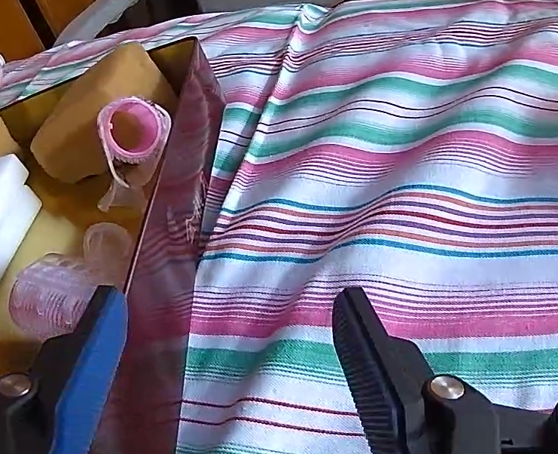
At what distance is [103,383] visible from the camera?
9.1cm

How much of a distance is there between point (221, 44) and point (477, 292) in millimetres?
302

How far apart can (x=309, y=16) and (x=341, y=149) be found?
22.3cm

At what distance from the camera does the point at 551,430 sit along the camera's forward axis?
0.071 meters

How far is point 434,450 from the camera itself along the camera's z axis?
71 millimetres

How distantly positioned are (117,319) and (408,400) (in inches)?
2.76

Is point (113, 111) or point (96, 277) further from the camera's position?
point (113, 111)

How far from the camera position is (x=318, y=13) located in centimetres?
41.0

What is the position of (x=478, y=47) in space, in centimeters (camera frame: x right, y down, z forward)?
(14.6, -12.3, 29.2)

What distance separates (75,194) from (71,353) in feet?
0.740

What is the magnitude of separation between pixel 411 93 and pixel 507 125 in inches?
2.67

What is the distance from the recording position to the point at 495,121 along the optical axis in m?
0.226

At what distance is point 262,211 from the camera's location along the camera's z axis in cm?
22.5

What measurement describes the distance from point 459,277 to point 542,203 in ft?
0.197

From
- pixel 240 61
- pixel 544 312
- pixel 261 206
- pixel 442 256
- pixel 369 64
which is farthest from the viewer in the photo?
pixel 240 61

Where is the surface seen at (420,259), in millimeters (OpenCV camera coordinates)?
(60, 15, 190)

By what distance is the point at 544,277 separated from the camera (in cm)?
17.3

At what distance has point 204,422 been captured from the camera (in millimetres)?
167

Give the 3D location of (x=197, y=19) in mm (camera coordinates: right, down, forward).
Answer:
(-86, -224, 462)

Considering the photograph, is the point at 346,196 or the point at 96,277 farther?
the point at 346,196

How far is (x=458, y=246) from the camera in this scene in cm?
19.3

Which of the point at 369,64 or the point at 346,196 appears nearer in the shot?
the point at 346,196

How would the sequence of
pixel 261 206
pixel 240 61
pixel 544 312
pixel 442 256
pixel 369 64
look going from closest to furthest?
pixel 544 312 → pixel 442 256 → pixel 261 206 → pixel 369 64 → pixel 240 61
